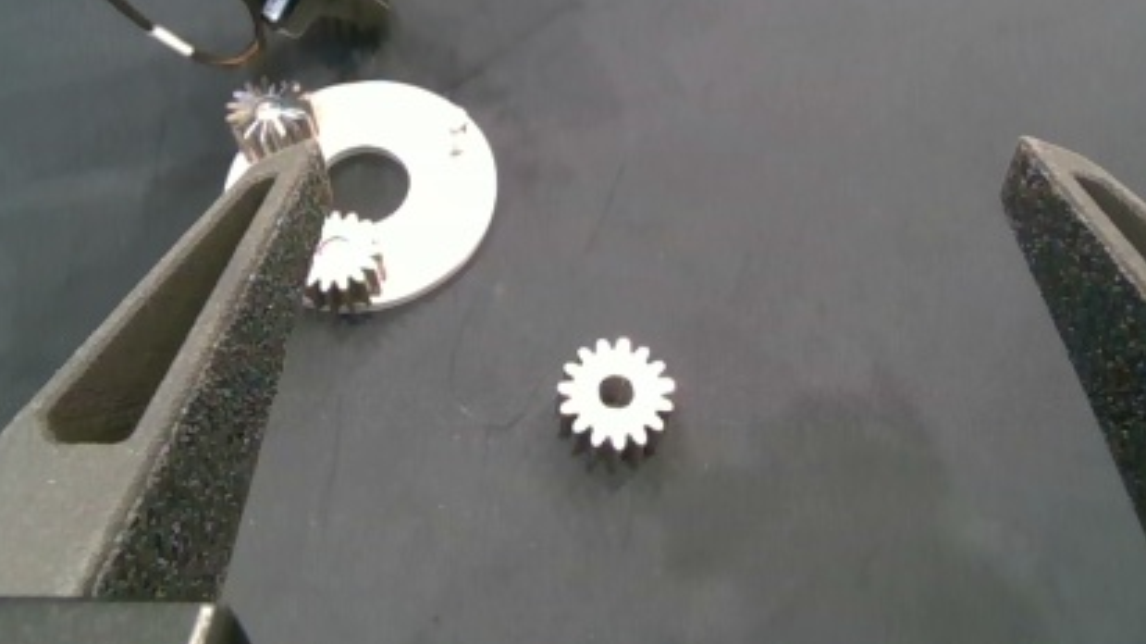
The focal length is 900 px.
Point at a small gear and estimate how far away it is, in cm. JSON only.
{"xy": [617, 390], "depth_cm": 40.6}
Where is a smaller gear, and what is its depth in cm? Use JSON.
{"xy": [273, 123], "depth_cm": 46.1}
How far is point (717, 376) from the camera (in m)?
0.430
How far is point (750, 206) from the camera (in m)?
0.481
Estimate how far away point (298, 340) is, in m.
0.429
